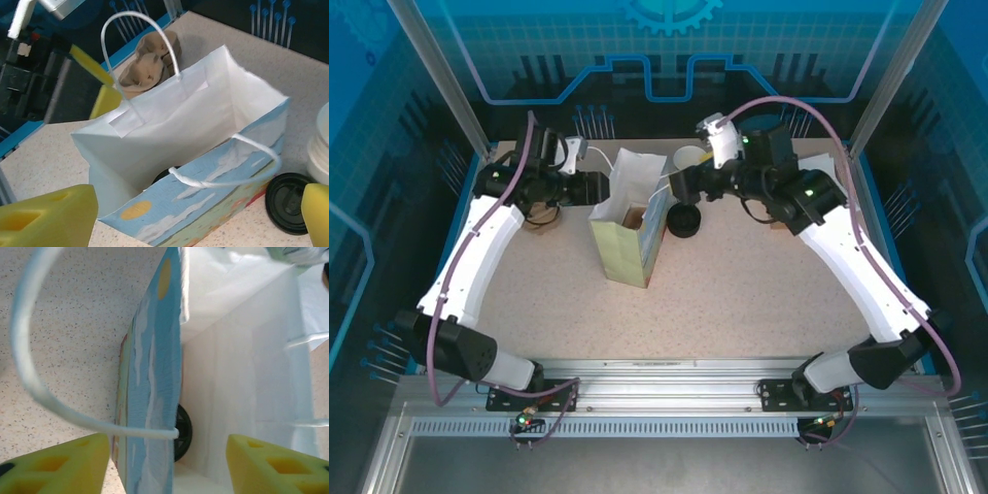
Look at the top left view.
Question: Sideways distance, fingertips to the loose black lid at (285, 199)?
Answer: Right 14.4 centimetres.

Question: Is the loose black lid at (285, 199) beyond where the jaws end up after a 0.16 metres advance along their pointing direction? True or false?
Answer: True.

